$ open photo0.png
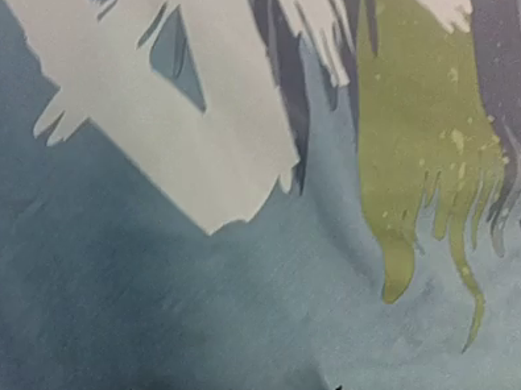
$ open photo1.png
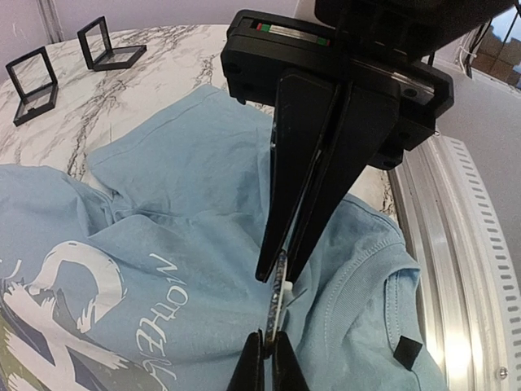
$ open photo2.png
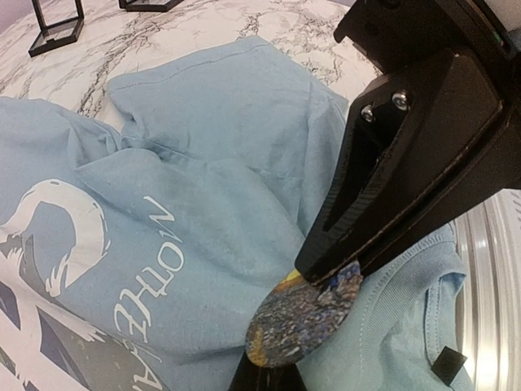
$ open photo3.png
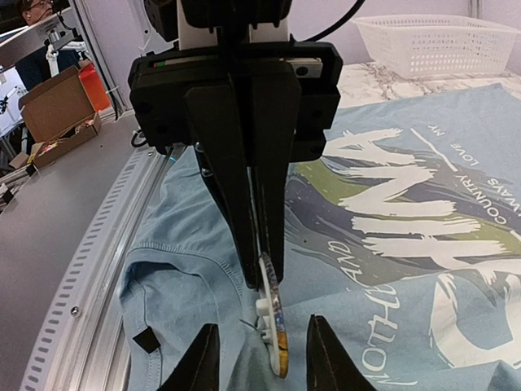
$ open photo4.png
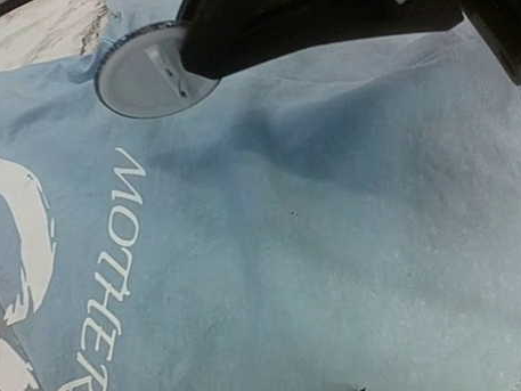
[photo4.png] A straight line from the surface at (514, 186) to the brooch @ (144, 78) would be 14 cm long.
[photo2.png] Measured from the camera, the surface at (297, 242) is 14 cm away.
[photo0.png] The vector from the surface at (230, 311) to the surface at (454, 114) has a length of 9 cm.
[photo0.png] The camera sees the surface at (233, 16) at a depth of 12 cm.
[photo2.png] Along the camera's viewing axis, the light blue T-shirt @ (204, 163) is 17 cm out.
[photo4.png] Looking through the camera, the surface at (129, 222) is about 14 cm away.
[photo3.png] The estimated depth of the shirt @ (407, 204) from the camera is 22 cm.
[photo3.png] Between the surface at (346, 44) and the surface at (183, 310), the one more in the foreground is the surface at (183, 310).
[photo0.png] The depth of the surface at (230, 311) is 10 cm.
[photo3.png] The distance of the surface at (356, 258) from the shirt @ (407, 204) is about 8 cm.
